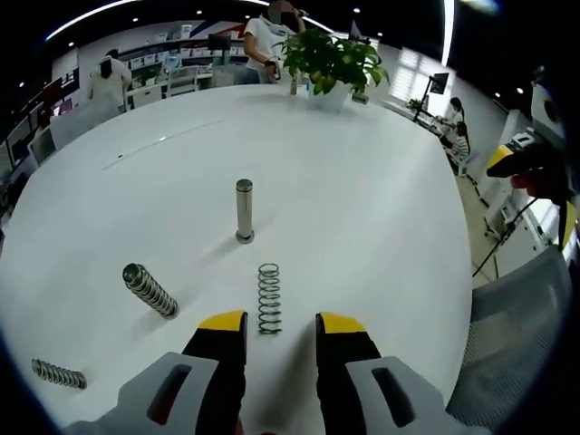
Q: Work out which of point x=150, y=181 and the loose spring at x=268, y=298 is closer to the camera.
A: the loose spring at x=268, y=298
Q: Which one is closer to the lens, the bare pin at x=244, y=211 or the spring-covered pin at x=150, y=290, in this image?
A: the spring-covered pin
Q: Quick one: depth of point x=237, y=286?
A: ~13.6 centimetres
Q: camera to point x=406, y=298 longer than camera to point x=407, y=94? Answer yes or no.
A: no
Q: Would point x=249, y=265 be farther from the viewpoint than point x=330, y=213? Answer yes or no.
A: no
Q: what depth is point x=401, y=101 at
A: ~350.1 centimetres
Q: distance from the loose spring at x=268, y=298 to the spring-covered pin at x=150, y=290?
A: ~8.2 centimetres
